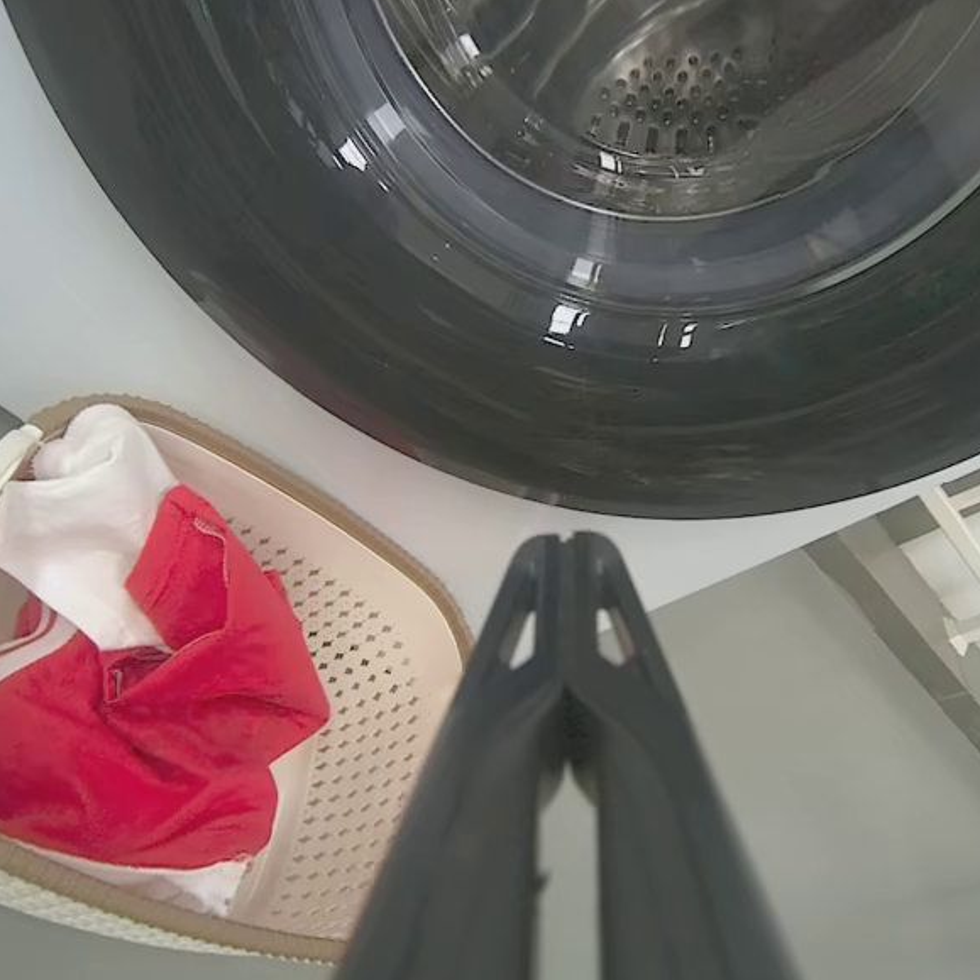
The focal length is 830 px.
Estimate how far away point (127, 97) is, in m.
0.32
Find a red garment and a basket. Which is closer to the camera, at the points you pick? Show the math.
Red garment: pixel (124, 743), depth: about 38.1 cm
Basket: pixel (379, 616), depth: about 54.8 cm
Compare the depths: 38.1 < 54.8
Answer: red garment
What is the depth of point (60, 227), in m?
0.41
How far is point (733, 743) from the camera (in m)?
1.08
